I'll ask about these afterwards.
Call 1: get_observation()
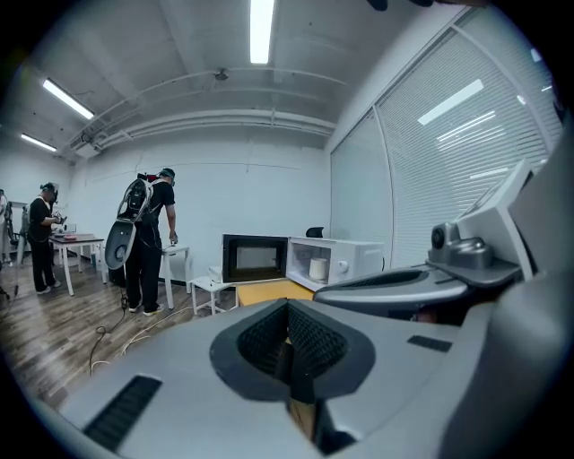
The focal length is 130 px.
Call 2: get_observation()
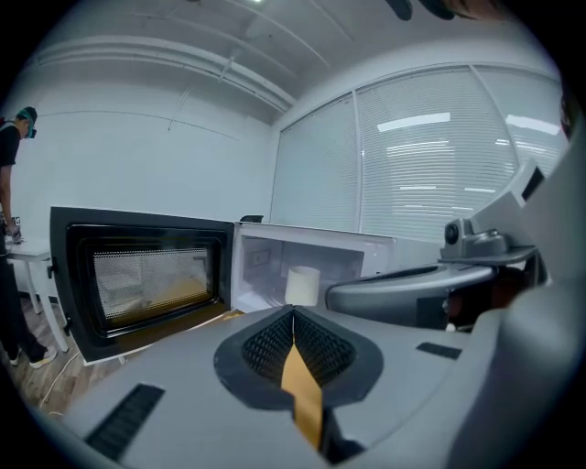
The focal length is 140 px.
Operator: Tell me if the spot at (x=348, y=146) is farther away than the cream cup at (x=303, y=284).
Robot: Yes
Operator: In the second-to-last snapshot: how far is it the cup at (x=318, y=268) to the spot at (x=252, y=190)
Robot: 2.00 m
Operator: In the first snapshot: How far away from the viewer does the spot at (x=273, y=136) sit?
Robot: 2.38 m
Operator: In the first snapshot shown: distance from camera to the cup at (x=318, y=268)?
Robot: 0.65 m
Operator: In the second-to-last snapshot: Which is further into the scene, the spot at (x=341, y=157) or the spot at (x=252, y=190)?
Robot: The spot at (x=252, y=190)
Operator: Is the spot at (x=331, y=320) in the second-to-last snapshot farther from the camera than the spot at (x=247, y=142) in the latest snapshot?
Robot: No
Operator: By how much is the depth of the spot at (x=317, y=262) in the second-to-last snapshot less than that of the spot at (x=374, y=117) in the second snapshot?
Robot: 0.16 m
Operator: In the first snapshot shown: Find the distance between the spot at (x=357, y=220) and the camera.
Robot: 1.48 m
